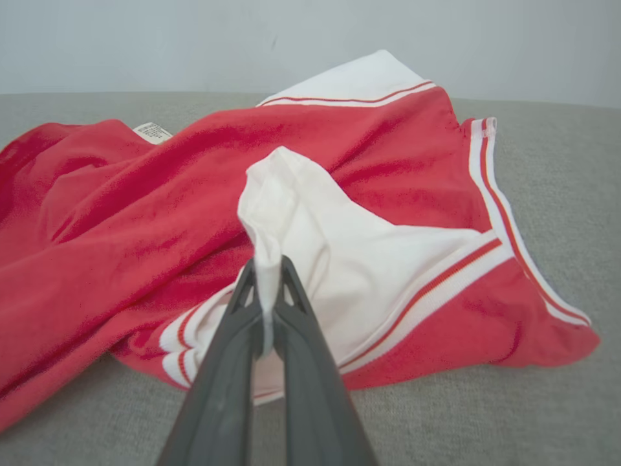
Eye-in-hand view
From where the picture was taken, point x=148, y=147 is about 22.3 cm away.
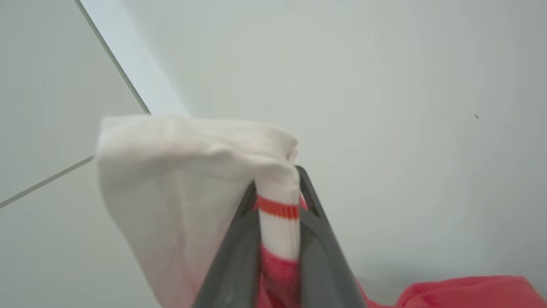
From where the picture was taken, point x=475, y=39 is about 35.6 cm away.
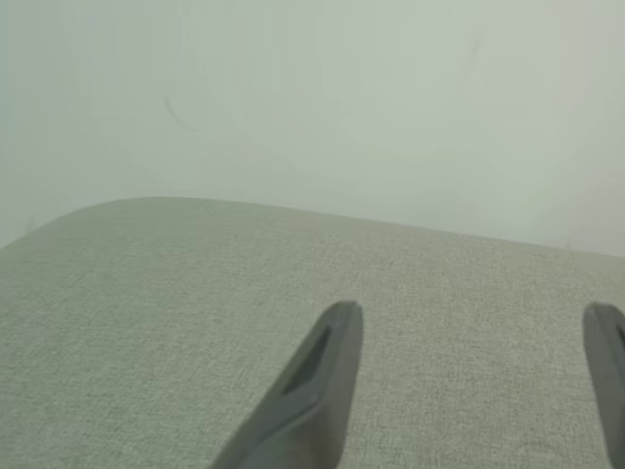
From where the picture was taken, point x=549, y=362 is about 27.8 cm away.
